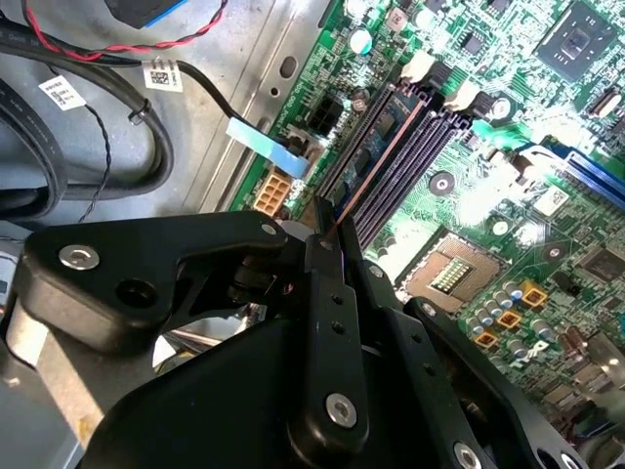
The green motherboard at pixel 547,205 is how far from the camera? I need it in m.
The depth of the green motherboard at pixel 547,205 is 0.185 m.
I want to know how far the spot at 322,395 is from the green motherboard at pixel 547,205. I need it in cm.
The estimated distance from the green motherboard at pixel 547,205 to the spot at 322,395 is 17.0 cm.
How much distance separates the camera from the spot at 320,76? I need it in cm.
Measured from the camera, the spot at 320,76 is 15.5 cm away.
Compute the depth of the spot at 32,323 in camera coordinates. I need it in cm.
The z-distance from the camera to the spot at 32,323 is 6.6 cm.
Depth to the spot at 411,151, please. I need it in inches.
From the lens, the spot at 411,151 is about 6.5 in away.
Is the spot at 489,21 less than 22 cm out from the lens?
Yes.
